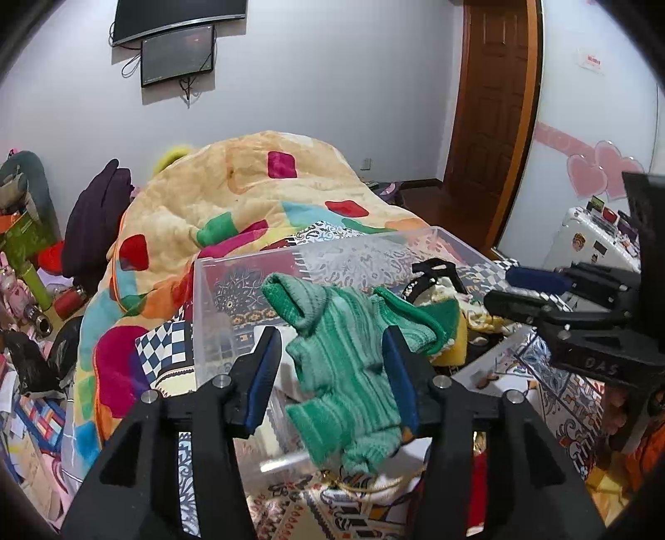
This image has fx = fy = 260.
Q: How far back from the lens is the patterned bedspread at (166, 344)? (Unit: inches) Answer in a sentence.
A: The camera is separated from the patterned bedspread at (166, 344) by 8.1 in.
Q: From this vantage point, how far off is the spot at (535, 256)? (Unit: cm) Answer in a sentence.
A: Seen from the camera, the spot at (535, 256) lies at a depth of 101.4 cm.
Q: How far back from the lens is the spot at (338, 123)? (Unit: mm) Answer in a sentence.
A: In camera coordinates, the spot at (338, 123) has a depth of 1502 mm.
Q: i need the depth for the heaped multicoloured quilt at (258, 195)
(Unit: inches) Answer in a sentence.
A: The depth of the heaped multicoloured quilt at (258, 195) is 22.3 in.
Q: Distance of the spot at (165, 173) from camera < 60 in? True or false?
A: True.
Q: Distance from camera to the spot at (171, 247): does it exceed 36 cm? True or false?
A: True.
